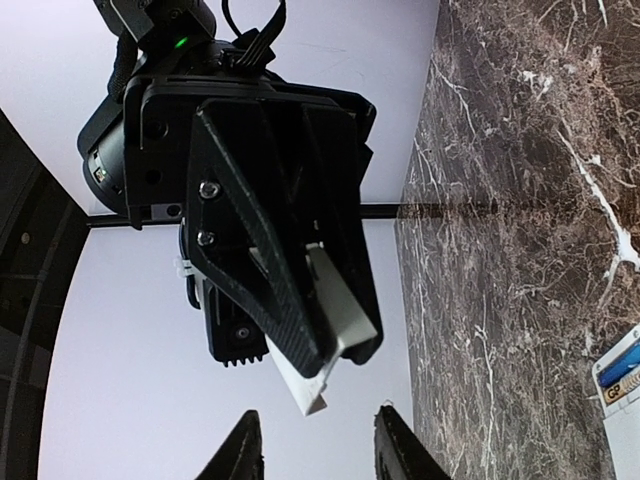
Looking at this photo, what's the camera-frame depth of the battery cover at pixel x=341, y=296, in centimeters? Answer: 8.2 cm.
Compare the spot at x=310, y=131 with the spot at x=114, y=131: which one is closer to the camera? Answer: The spot at x=310, y=131.
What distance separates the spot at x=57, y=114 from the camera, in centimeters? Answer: 61.2 cm.
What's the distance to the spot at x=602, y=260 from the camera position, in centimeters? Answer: 15.7 cm.
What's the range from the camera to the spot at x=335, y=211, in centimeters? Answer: 9.4 cm.
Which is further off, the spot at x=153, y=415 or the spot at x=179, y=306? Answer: The spot at x=179, y=306.
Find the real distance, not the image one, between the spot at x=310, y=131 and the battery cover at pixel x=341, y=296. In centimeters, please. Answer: 5.3 cm.
